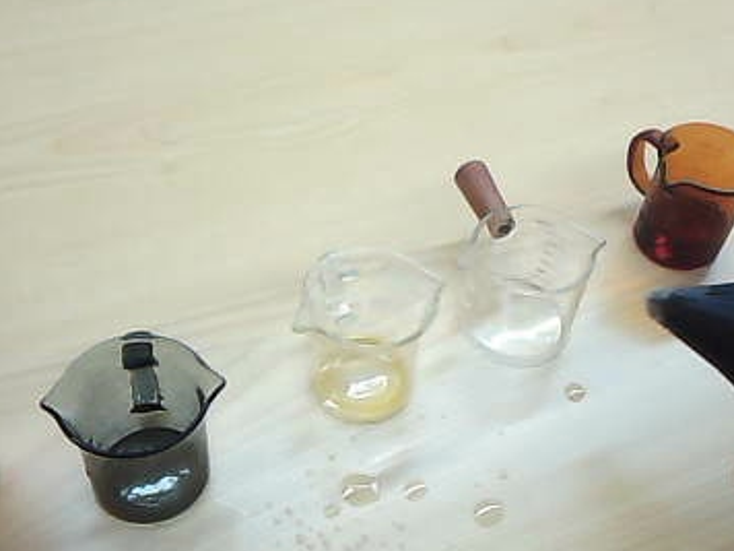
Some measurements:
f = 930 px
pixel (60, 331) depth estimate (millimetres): 467
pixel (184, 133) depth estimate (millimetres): 573
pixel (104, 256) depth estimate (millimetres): 502
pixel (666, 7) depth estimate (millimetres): 708
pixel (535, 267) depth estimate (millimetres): 517
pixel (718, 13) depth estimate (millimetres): 706
